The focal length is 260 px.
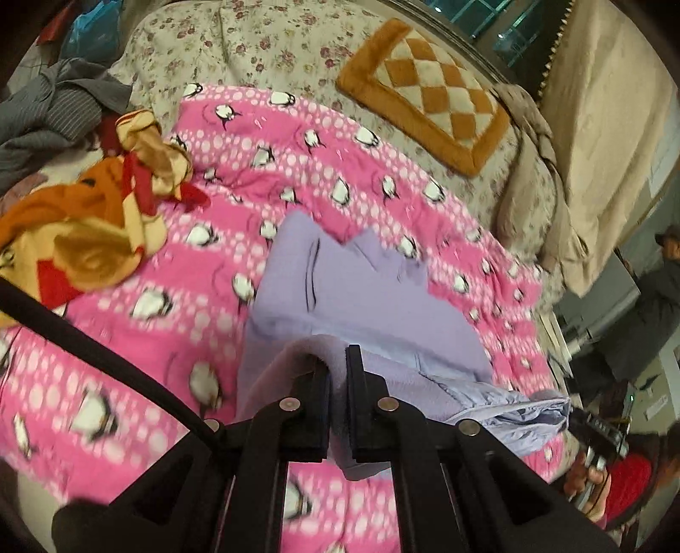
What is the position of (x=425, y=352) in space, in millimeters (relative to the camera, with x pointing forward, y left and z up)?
(363, -126, -100)

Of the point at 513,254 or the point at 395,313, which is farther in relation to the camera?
the point at 513,254

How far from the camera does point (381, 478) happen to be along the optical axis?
22.1cm

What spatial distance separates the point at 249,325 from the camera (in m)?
0.266

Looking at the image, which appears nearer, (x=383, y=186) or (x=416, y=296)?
(x=416, y=296)

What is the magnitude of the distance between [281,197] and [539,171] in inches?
28.36

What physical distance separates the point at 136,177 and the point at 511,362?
88.4cm

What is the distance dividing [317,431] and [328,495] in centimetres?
19.8

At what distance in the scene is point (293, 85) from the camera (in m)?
0.412

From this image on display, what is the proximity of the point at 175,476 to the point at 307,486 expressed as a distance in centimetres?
19.5

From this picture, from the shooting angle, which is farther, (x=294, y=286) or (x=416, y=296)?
(x=416, y=296)

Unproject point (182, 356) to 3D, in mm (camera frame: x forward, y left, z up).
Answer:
(199, 143, -65)

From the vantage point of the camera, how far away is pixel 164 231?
0.908 feet

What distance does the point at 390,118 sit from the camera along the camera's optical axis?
0.456 metres

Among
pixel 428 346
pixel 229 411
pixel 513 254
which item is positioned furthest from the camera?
pixel 513 254

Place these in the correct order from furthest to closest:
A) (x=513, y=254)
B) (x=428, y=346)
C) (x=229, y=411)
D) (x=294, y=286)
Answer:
(x=513, y=254)
(x=428, y=346)
(x=294, y=286)
(x=229, y=411)

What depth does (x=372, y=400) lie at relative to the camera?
87 millimetres

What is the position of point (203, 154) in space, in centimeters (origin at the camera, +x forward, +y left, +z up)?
(37.3, 24.0, 23.1)

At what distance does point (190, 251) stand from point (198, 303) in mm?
88

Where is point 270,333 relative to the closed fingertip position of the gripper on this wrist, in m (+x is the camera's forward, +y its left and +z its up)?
(0.135, 0.074, -0.016)

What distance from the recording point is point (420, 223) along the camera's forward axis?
526mm

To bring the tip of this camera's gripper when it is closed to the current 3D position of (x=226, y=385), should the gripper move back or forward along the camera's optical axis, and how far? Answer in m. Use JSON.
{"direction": "forward", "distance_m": 0.085}

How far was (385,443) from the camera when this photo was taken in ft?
0.221

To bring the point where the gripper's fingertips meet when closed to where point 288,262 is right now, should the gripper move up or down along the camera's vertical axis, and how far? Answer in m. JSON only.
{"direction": "up", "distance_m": 0.064}

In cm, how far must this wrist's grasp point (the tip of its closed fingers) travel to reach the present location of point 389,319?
23.8

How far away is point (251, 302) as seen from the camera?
0.971ft

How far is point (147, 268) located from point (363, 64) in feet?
1.744
